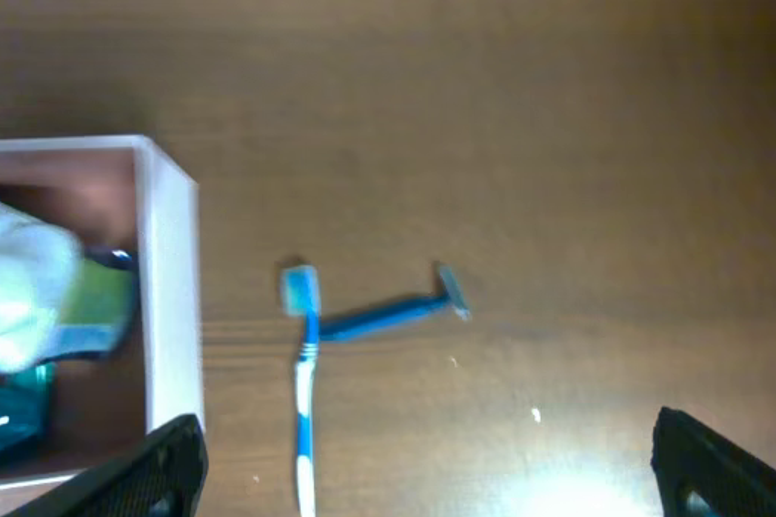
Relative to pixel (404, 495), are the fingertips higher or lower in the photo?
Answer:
higher
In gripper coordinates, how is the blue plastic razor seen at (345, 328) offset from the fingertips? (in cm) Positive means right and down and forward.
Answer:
[-5.3, 12.8, 24.7]
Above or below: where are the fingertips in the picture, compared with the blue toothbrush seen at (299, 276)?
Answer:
below
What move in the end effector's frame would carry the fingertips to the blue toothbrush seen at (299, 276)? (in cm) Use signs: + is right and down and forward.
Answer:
[-8.8, 9.1, 26.1]
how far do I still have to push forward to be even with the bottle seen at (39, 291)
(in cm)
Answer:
14.8
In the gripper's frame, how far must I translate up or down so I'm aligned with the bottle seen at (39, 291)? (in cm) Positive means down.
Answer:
4.5
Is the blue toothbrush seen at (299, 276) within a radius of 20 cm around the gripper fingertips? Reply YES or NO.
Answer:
NO
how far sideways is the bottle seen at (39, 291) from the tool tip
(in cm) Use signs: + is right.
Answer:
-19.6
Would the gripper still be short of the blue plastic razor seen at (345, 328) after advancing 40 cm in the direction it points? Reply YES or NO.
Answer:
NO
